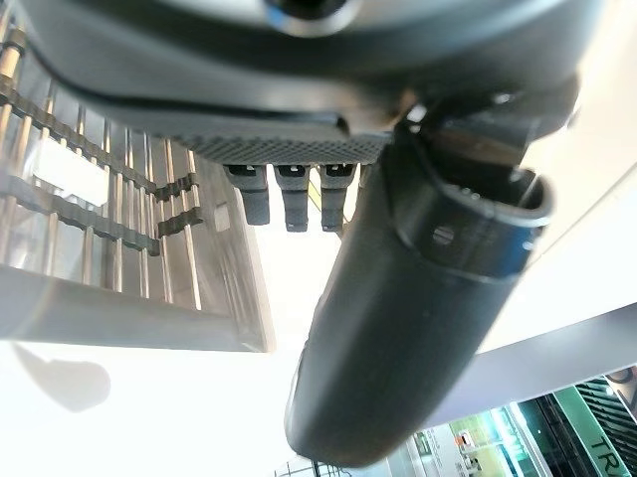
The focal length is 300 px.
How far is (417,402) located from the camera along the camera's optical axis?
70 mm

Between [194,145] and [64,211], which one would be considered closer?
[194,145]

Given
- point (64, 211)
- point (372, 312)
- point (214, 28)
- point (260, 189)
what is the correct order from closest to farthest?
point (214, 28) < point (372, 312) < point (260, 189) < point (64, 211)

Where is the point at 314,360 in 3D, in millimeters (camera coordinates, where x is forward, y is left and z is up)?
(74, 4, -26)

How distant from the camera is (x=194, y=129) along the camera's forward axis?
0.06 m

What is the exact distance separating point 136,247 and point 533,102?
390 millimetres

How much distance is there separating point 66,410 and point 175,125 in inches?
5.59

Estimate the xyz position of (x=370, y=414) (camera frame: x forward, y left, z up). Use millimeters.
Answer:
(73, -10, -39)

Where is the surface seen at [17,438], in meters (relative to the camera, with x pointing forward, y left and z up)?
(0.114, 0.119, -0.071)

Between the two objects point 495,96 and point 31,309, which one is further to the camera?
point 31,309

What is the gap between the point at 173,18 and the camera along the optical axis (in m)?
0.04

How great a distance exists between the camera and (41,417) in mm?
122

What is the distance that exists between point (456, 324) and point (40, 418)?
0.16m

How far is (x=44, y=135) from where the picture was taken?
11.09 inches

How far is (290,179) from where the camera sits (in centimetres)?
13.4

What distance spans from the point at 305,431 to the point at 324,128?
2.99 inches

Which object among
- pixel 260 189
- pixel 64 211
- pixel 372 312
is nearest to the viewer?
pixel 372 312

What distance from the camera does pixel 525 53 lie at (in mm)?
42

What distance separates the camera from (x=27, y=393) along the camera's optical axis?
121mm

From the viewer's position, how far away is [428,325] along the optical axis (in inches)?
2.37

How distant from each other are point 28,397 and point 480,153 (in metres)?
0.18

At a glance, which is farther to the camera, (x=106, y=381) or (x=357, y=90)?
(x=106, y=381)
